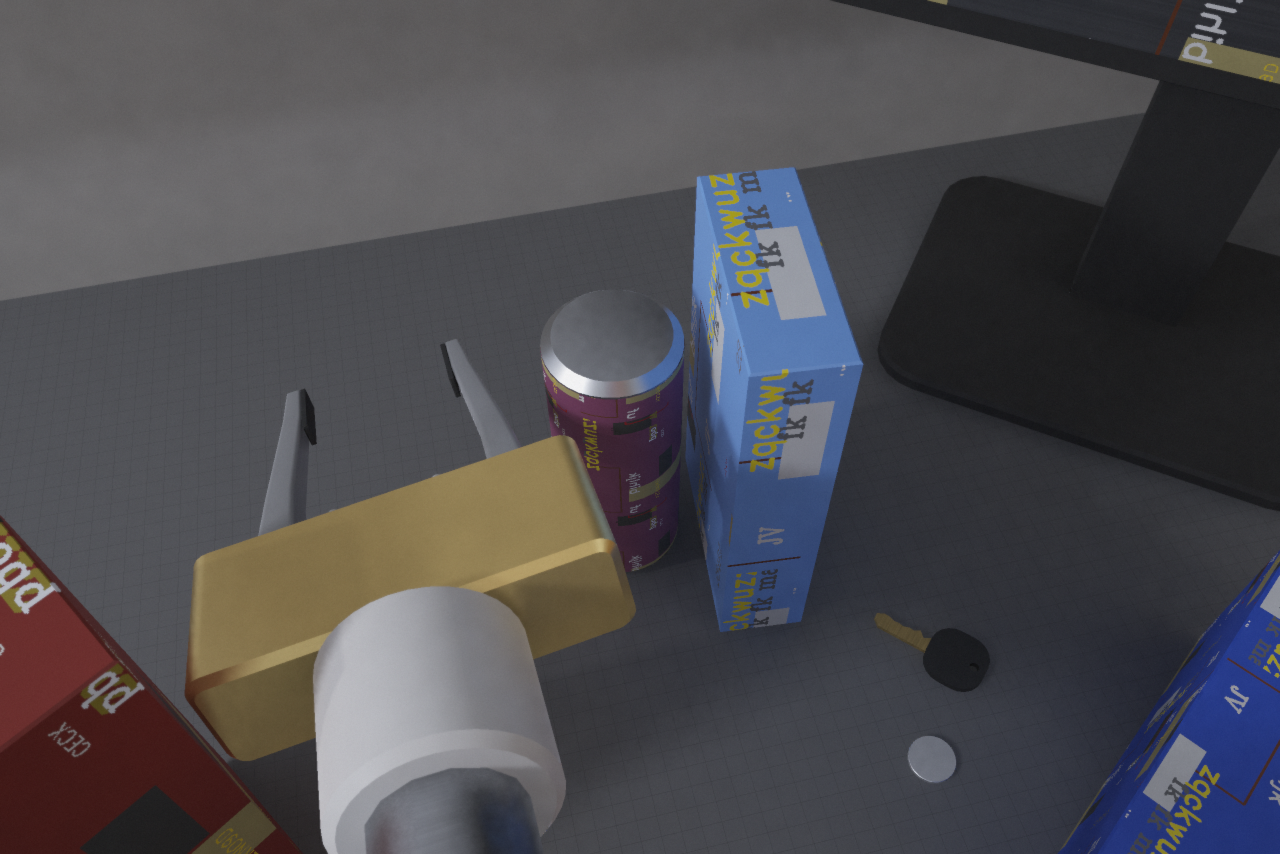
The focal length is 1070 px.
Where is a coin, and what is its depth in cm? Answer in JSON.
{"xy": [931, 759], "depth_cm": 42.7}
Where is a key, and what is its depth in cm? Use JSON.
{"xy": [944, 653], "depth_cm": 45.4}
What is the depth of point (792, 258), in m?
0.354
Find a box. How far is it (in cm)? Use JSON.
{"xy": [764, 393], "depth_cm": 33.2}
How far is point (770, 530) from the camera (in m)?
0.400
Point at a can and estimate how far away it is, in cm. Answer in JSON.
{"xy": [621, 410], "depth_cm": 38.3}
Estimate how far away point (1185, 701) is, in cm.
35.9
